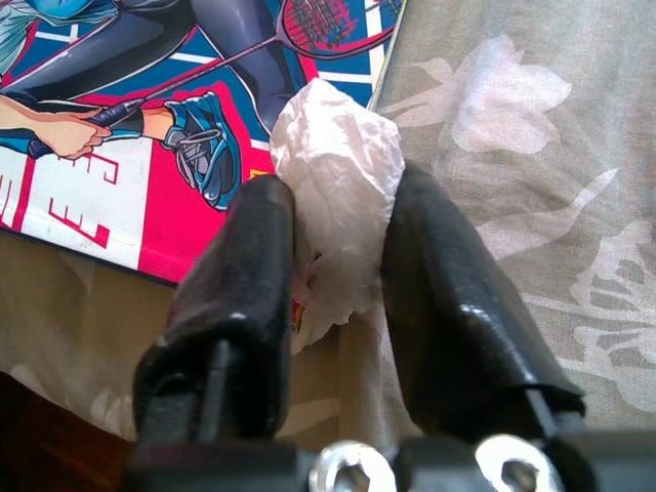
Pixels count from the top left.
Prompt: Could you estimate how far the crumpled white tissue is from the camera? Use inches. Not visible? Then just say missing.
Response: 3.1in

